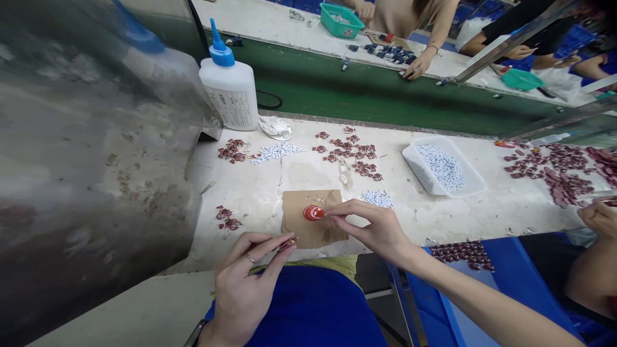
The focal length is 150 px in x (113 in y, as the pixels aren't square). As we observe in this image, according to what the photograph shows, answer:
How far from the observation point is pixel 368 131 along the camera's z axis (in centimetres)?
43.1

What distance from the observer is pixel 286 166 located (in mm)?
334

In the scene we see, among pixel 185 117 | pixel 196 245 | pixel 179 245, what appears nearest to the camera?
pixel 185 117

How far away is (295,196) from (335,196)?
0.09m

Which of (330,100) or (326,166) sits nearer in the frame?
(326,166)

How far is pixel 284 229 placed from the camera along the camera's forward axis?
0.917 ft

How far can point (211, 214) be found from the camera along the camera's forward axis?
26.7 cm

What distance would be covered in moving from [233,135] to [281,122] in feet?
0.37

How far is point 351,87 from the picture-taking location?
52.4 cm

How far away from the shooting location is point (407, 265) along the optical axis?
0.19 metres

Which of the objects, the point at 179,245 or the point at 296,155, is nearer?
the point at 179,245

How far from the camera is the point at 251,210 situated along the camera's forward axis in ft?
0.93

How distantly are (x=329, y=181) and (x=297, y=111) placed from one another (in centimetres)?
26.7

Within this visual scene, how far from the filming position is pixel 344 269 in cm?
41.4

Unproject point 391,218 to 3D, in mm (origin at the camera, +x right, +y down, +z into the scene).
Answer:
(116, 78, 201)

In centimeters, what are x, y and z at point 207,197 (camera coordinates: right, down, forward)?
(-18.2, 5.6, 27.6)

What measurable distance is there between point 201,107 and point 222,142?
10.1 centimetres

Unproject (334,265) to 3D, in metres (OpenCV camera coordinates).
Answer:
(0.079, 0.328, 0.409)

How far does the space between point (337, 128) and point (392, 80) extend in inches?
18.16

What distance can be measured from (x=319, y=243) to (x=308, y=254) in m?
0.03

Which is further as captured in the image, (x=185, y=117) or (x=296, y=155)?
(x=296, y=155)

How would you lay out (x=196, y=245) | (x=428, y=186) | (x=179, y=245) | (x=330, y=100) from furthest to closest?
(x=330, y=100) > (x=428, y=186) > (x=196, y=245) > (x=179, y=245)

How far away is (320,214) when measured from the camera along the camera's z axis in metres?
0.28
